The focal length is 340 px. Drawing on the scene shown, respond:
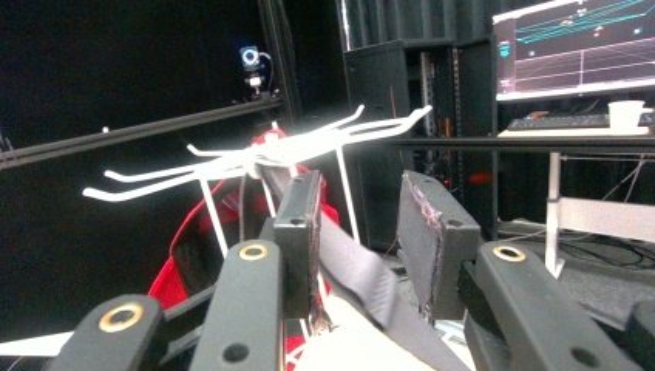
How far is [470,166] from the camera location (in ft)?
6.13

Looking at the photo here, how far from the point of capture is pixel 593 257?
164.4 cm

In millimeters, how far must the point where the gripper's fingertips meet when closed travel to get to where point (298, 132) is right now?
1473

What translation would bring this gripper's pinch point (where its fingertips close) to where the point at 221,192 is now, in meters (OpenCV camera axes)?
(-0.115, 0.001, 0.227)

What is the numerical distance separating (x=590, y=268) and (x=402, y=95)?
3.987ft

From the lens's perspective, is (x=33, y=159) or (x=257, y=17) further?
(x=257, y=17)

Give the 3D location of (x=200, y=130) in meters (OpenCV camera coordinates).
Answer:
(-0.486, -0.208, 1.284)

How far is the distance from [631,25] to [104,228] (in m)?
1.87

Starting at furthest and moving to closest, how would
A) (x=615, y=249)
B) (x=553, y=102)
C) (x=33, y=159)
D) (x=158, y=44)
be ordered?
(x=615, y=249), (x=553, y=102), (x=158, y=44), (x=33, y=159)

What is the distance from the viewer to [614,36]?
1.15m

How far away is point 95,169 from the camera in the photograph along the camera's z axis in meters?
1.06

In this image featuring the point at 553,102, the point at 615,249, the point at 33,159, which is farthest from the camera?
the point at 615,249

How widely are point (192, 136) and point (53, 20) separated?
0.51 metres

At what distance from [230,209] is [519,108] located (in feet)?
4.83

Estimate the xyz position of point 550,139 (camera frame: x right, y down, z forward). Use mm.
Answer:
(617, -124, 920)

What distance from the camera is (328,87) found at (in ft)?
5.33

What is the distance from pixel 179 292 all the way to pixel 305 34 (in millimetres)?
1437

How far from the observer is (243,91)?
56.36 inches

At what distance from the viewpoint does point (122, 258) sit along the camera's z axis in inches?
45.45

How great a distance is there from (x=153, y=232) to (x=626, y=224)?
1821mm

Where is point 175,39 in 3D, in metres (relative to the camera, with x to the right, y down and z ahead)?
(-0.551, -0.529, 1.212)

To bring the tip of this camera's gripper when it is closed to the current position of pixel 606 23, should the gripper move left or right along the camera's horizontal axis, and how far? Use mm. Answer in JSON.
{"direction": "right", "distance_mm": 951}

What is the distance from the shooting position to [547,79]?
4.268 ft

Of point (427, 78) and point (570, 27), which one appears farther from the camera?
point (427, 78)

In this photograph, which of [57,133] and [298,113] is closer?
[57,133]

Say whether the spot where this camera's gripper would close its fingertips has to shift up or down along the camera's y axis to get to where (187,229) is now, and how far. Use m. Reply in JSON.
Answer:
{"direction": "down", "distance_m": 0.039}

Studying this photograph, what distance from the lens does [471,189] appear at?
1900 millimetres
